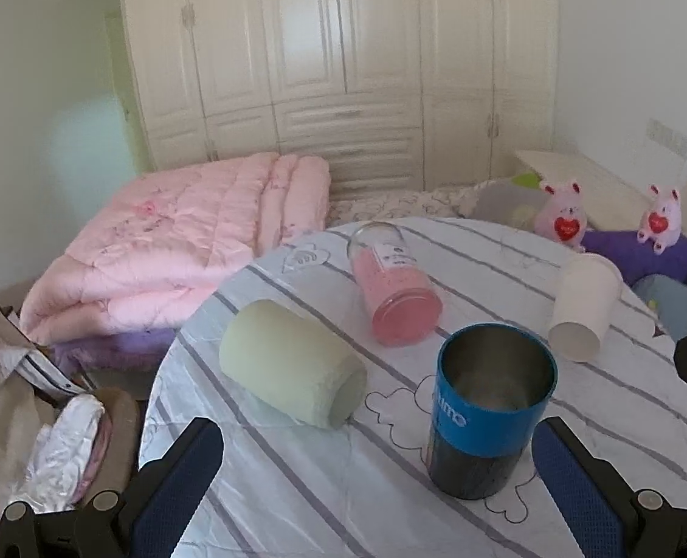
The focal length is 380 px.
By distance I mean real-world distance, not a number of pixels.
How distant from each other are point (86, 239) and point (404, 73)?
1.624 meters

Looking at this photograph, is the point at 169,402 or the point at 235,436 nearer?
the point at 235,436

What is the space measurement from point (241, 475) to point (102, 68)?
362.1 centimetres

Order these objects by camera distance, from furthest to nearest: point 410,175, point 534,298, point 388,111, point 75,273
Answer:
point 410,175, point 388,111, point 75,273, point 534,298

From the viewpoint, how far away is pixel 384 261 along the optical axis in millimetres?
346

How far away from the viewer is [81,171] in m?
2.383

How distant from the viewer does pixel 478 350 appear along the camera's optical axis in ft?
0.674

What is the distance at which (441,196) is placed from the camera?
5.243ft

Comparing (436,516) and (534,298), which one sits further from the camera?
(534,298)

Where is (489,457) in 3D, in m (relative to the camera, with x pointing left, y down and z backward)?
(-0.078, 0.095, -0.175)

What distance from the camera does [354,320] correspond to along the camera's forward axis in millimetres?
376

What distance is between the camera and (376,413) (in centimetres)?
28.1

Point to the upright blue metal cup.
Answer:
(487, 408)

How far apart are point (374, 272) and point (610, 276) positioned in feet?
0.756

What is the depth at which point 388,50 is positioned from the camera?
1.646m

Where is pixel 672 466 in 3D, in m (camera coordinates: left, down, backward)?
(-0.255, 0.141, -0.178)

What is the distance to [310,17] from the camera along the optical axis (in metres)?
1.554

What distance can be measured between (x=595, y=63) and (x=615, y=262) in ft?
4.165
